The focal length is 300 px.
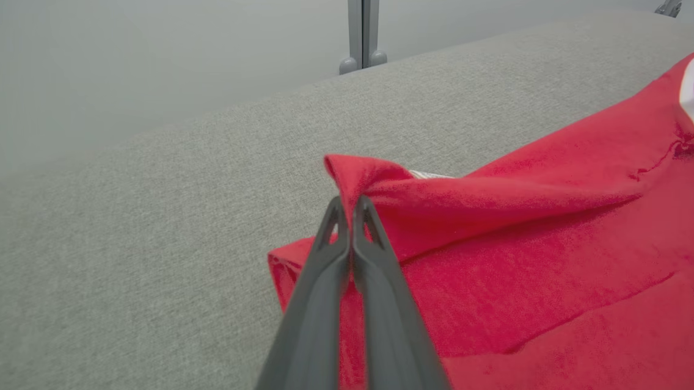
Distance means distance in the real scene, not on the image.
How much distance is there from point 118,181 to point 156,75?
35.3cm

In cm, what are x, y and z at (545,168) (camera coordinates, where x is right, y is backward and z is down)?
(13.1, -19.1, -1.7)

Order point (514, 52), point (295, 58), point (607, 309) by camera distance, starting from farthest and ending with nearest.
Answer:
point (295, 58) → point (514, 52) → point (607, 309)

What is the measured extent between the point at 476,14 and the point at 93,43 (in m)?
0.713

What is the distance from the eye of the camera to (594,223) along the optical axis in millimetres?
166

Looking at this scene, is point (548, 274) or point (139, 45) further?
point (139, 45)

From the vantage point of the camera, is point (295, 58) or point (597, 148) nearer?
point (597, 148)

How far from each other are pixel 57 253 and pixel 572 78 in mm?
430

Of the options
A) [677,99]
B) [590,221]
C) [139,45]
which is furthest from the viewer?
[139,45]

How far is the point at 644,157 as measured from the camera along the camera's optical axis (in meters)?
0.193

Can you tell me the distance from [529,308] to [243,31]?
545 millimetres

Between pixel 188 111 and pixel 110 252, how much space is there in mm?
440

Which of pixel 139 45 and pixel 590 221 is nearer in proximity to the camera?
pixel 590 221

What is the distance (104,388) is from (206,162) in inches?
5.85

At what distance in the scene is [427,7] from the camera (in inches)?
22.88

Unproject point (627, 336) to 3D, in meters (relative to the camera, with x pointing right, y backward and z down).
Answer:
(0.124, -0.124, 0.063)

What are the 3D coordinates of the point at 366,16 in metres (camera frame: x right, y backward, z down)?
(0.038, -0.557, -0.342)

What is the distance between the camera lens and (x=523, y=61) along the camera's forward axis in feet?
0.992

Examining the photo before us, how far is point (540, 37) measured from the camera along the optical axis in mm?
348

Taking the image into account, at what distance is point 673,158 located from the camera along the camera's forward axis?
7.76 inches

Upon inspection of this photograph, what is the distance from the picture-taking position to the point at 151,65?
47.6 cm

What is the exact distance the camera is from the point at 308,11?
50.6 centimetres

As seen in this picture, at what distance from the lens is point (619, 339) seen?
0.123m
